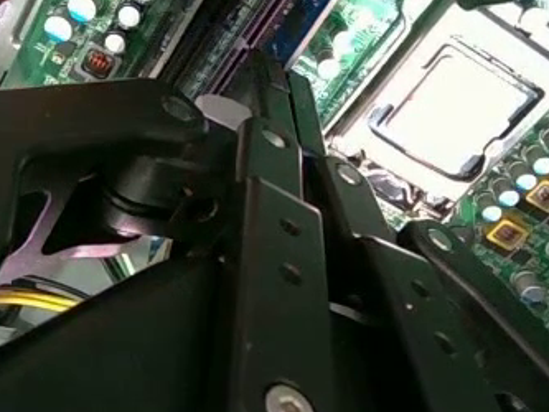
Question: From where this photo was taken, how far away is the spot at pixel (200, 191), in centimeters? Number only.
Answer: 11.4

Question: Distance of the spot at pixel (358, 135) relative to the spot at pixel (48, 340), in centimeters? Number only.
Answer: 14.7

Question: Estimate the real-world distance between the spot at pixel (215, 374) and the spot at pixel (96, 32). [centimeters] Number only.
Answer: 13.4

Question: What's the depth to the spot at pixel (520, 366), in centimeters? Number only.
Answer: 10.6

Question: How far away from the viewer does the spot at pixel (342, 210) sit, in centimeters? Number only.
Answer: 11.7

Question: Between the spot at pixel (96, 32) and the spot at pixel (215, 374), what's closest to the camera?
Answer: spot at pixel (215, 374)

Question: Distance of the spot at pixel (48, 340) from the lens, in centimeters? Number only.
Answer: 6.7

